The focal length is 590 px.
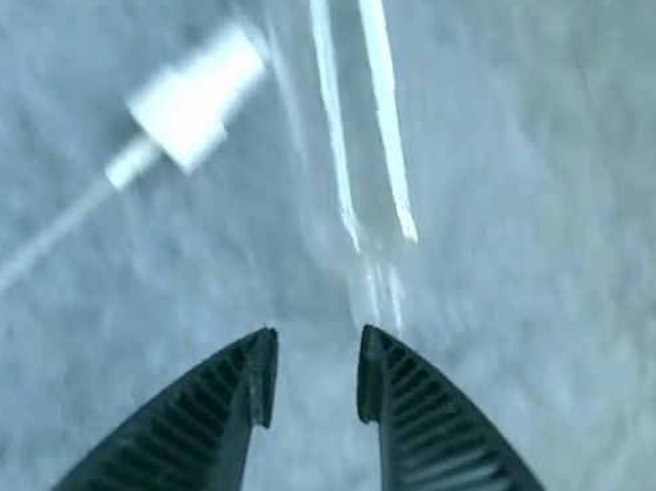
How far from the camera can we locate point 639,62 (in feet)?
0.631

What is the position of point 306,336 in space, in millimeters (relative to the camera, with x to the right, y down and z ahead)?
(-7, 29, 187)

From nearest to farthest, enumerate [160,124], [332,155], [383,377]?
1. [383,377]
2. [160,124]
3. [332,155]

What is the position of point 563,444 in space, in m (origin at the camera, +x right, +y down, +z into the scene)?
(0.078, 0.066, 0.199)

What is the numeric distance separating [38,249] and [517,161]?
0.149 m

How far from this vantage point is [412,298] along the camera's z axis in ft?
0.622

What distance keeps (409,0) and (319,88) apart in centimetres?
3.9

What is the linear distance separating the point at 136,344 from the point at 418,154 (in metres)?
0.105

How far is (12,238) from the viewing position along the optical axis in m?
0.175

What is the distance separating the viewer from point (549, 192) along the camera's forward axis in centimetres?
19.2

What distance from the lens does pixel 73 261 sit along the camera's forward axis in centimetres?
17.7

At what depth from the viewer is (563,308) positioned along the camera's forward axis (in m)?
0.195

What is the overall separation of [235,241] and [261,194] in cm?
1.7

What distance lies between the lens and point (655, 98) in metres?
0.194

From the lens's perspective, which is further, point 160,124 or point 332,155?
point 332,155

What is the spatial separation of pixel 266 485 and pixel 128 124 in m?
0.119

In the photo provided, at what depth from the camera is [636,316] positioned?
198 mm

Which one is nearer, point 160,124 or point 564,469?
point 160,124

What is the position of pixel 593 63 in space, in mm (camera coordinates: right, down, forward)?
(85, -58, 191)

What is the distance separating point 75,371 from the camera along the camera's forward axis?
18.0 cm

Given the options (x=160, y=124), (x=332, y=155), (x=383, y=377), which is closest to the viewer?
(x=383, y=377)

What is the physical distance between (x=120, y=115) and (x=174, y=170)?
2.2 centimetres
